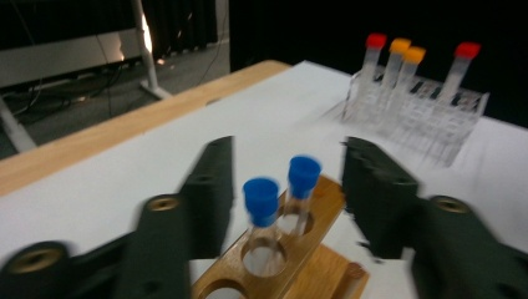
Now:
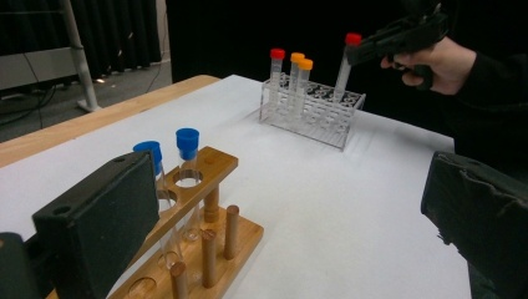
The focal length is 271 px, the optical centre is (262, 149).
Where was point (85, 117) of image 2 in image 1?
[153, 107]
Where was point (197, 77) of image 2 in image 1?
[264, 63]
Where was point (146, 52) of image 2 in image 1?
[203, 33]
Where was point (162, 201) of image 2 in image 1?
[263, 252]
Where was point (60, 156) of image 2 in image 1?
[130, 153]
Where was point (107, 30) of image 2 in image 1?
[169, 11]
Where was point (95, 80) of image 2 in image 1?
[156, 61]
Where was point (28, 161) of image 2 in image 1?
[100, 157]
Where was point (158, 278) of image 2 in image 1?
out of view
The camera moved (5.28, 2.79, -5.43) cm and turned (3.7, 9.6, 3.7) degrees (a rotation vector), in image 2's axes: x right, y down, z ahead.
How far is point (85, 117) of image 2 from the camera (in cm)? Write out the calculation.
Match in image 1: (153, 107)
Lens distortion: small
With the camera's turn undone = (153, 107) rotated by (-3.7, -9.6, -3.7) degrees = (95, 131)
Parallax in y = 131 - 117 = 14 px
Pixels from centre = 131 - 149 = -18 px
Depth = (focal length * move down - pixels from centre * move ahead) / parallax = (271 * 2.79 - (-18) * (-5.43)) / 14 = (756.09 - 97.74) / 14 = 658.35 / 14 = 47.0 cm
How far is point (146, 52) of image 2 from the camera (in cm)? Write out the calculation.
Match in image 1: (203, 33)
Lens distortion: small
With the camera's turn undone = (203, 33) rotated by (-3.7, -9.6, -3.7) degrees = (148, 53)
Parallax in x = 148 - 146 = 2 px, too small to triangulate
Estimated depth ≈ 238.0 cm
